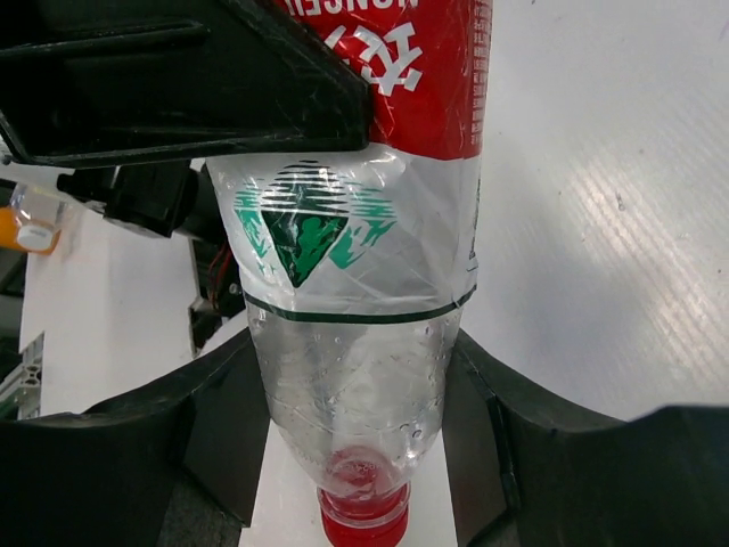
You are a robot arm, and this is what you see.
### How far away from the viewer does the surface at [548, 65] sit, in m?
Roughly 0.301 meters.

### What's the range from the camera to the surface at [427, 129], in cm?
8.5 centimeters, roughly.

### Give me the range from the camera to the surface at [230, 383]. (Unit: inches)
3.8 inches from the camera.

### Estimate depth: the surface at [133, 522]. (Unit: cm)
Around 6.4 centimeters.

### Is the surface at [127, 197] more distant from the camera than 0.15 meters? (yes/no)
yes

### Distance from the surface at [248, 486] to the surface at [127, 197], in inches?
Straight line: 12.1 inches.

